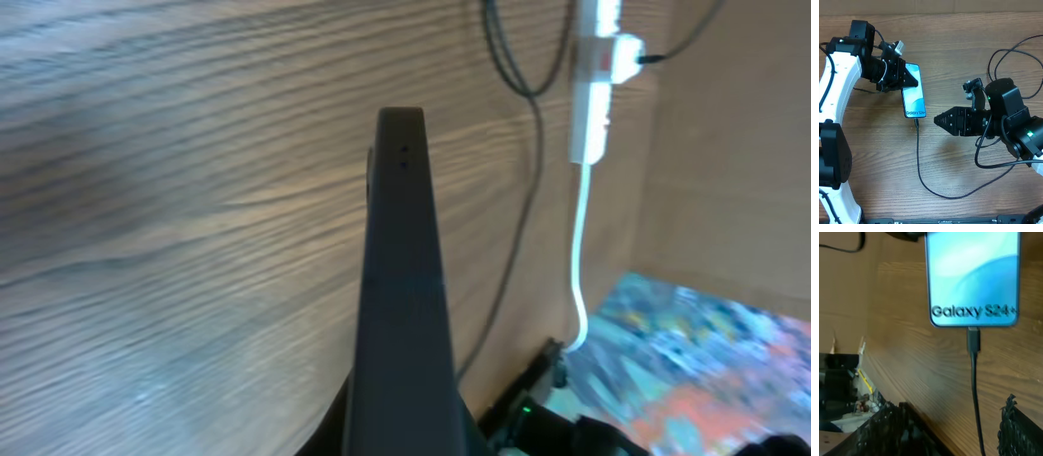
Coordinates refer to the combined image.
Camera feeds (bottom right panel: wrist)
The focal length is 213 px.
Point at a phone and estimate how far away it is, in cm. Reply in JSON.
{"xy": [973, 266], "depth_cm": 17.1}
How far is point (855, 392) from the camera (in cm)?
347.9
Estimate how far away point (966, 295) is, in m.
0.177
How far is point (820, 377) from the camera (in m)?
3.446
